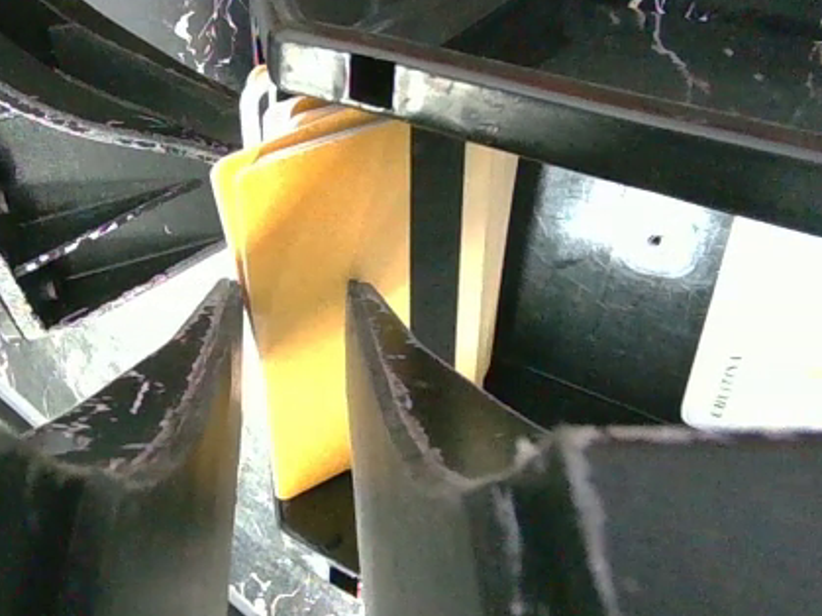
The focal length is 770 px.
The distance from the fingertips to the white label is 10.9 cm.
